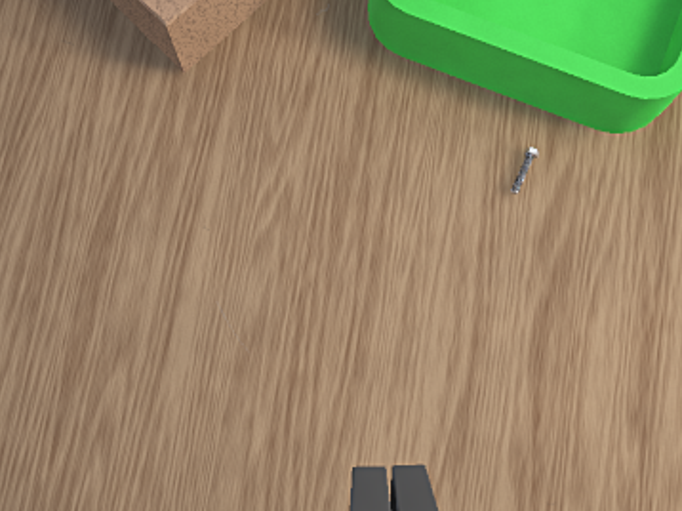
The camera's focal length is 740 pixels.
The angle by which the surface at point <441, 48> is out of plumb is 0 deg.
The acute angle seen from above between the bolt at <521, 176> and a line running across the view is 65 deg.
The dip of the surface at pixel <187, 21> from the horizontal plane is 89 deg.
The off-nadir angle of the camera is 15 deg.
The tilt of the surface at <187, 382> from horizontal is 0 deg.
